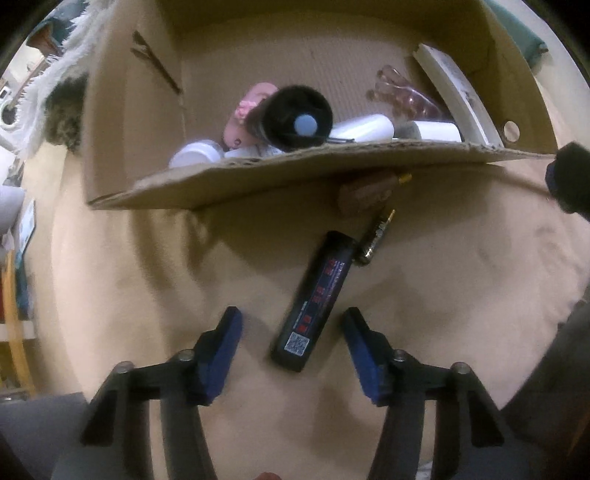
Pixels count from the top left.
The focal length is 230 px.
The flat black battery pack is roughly 2.1 centimetres across.
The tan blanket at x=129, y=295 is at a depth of 12.1 centimetres.
